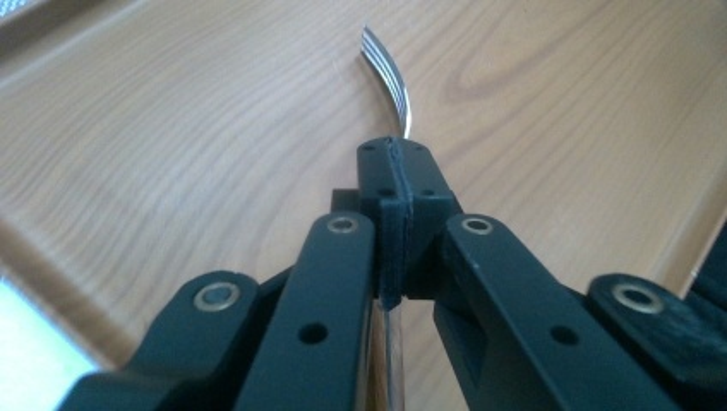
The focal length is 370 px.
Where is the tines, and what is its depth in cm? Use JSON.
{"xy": [388, 72], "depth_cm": 16.3}
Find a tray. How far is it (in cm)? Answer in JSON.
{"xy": [170, 129], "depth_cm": 13.8}
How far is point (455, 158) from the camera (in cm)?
16.6
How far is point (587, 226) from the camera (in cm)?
17.8
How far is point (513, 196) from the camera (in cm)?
17.0
